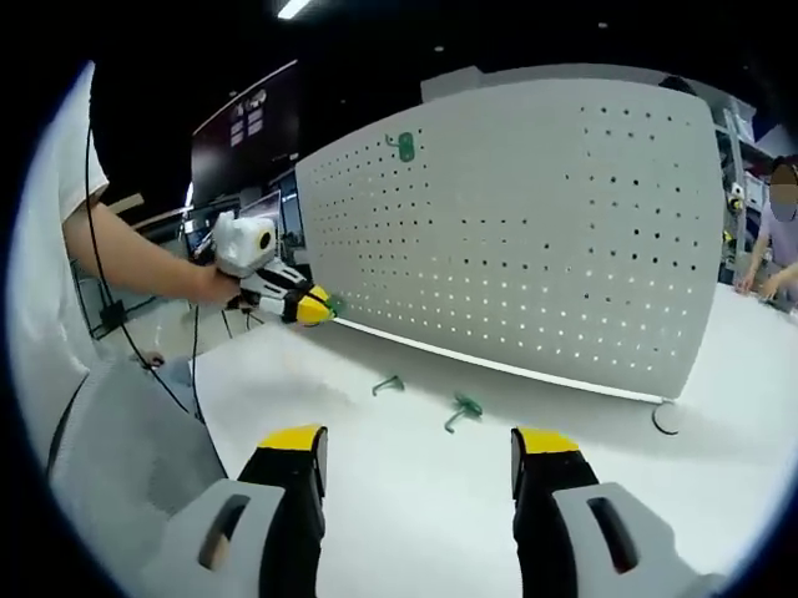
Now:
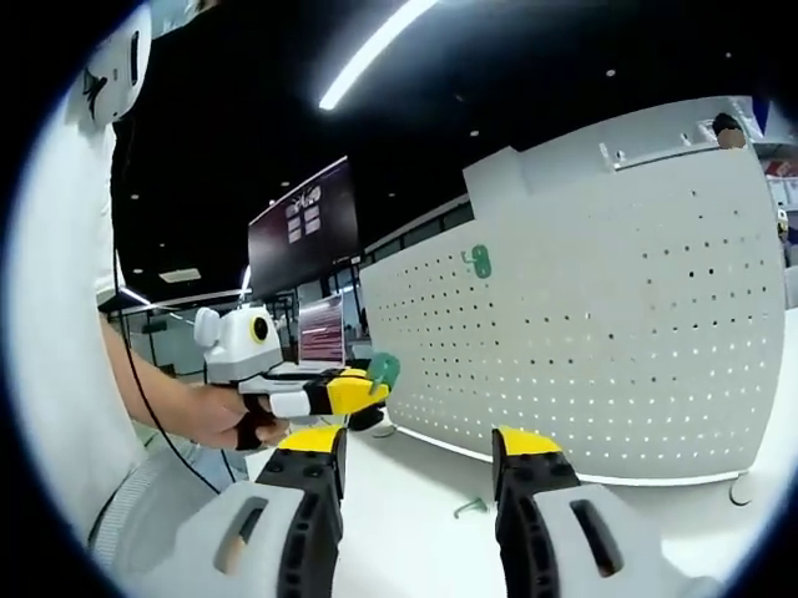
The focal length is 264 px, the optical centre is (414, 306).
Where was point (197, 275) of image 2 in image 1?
[140, 200]
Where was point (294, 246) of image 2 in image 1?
[236, 148]
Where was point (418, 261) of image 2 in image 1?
[348, 148]
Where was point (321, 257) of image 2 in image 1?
[261, 159]
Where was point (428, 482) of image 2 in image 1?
[352, 364]
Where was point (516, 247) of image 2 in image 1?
[440, 135]
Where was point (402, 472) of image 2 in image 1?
[329, 356]
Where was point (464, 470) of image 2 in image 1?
[387, 353]
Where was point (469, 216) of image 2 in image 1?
hidden
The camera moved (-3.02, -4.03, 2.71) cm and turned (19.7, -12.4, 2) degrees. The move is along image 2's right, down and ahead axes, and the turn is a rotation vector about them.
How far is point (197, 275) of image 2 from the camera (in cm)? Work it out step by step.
Same point in image 1: (140, 200)
Lens distortion: too large to triangulate
Depth by eye ≈ 416.5 cm
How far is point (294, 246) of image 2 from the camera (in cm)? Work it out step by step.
Same point in image 1: (236, 148)
Lens distortion: too large to triangulate
Depth by eye ≈ 81.6 cm
